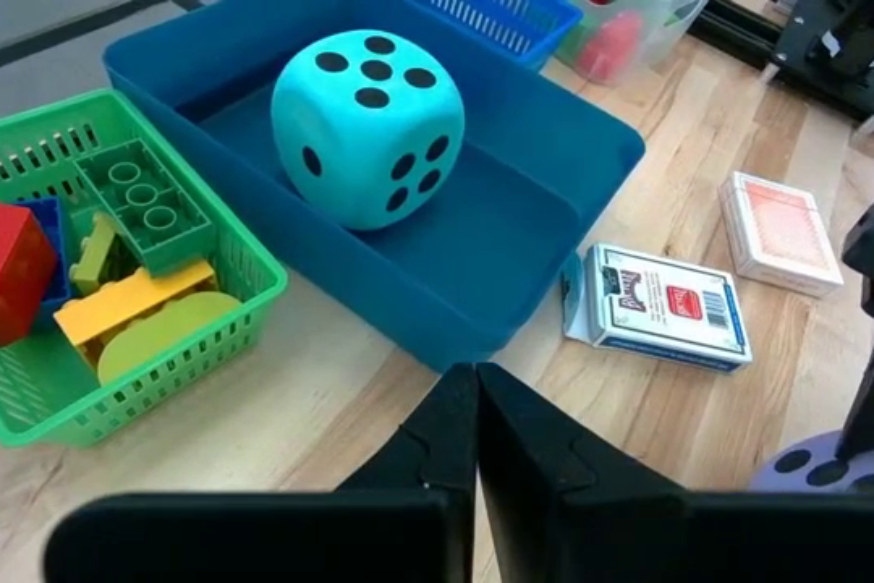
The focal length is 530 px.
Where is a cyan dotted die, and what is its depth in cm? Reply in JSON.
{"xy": [368, 125], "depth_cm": 24.8}
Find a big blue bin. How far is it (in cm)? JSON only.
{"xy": [526, 178], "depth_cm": 37.6}
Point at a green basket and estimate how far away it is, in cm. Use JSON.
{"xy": [73, 308], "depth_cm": 21.9}
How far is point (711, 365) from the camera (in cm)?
30.3
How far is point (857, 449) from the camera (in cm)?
21.2
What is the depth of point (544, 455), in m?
0.07
